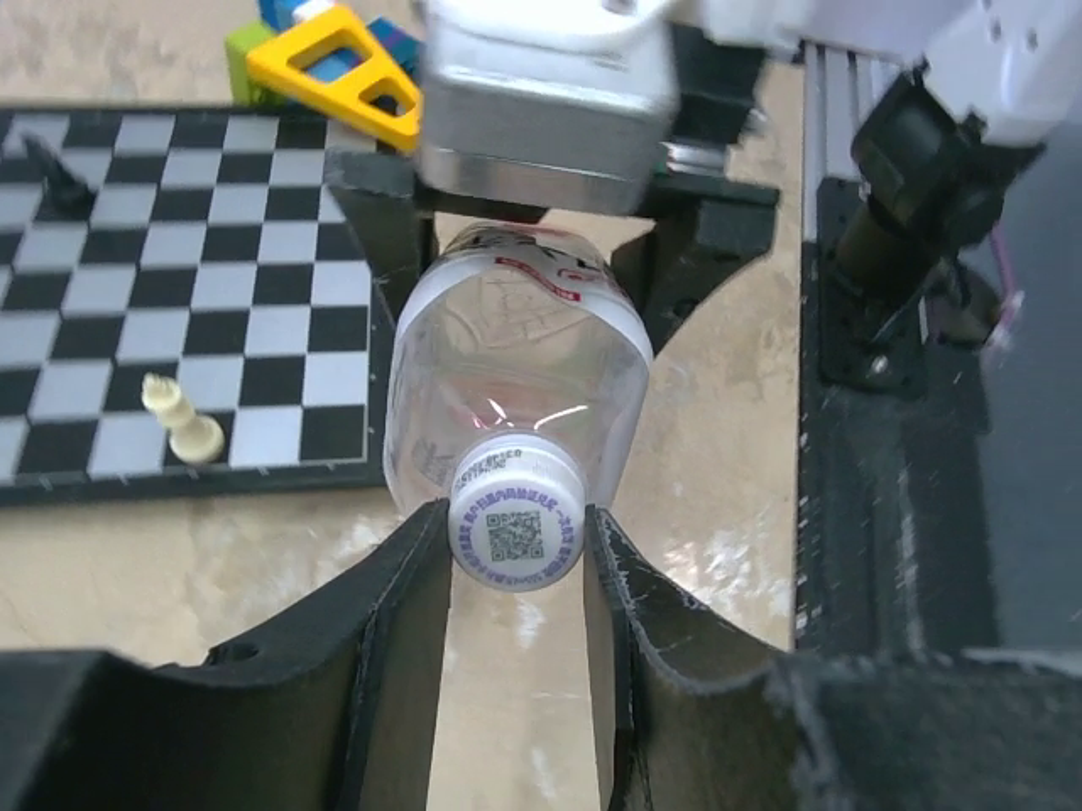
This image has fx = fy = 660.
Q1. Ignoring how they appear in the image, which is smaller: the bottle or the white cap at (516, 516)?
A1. The white cap

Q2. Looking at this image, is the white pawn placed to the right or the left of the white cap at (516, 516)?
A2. Left

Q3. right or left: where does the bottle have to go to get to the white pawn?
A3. Left

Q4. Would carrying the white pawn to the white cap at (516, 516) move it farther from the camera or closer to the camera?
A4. Closer

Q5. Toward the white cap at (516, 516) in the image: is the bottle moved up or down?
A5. Down

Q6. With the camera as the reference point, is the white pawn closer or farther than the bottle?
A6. Farther

